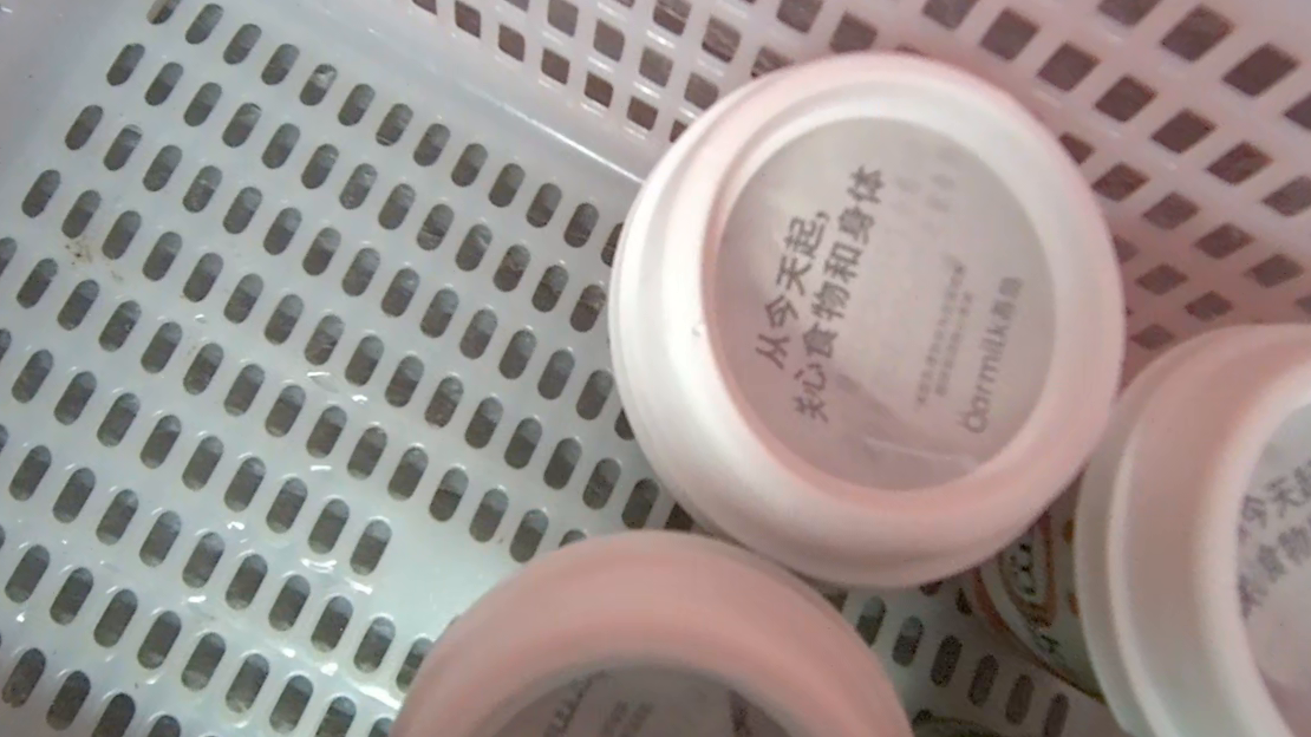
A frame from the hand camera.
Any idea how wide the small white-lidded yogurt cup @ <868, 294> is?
7.1 cm
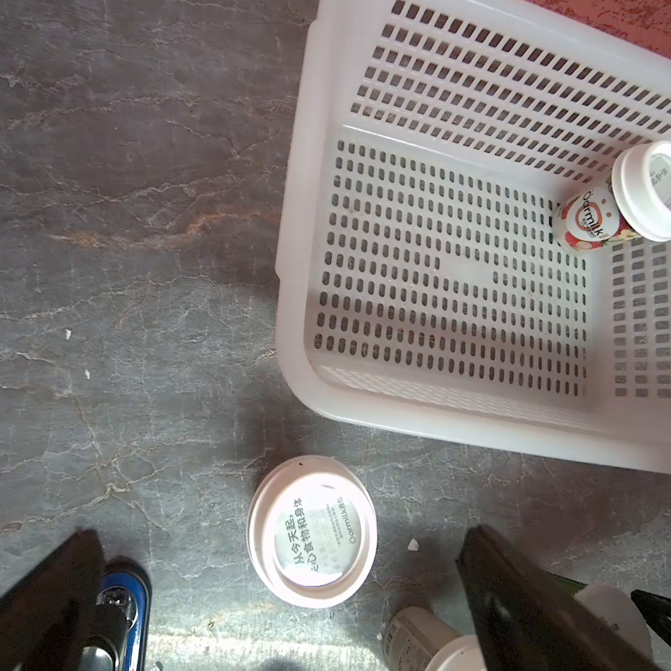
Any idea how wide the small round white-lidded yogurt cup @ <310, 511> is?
6.9 cm
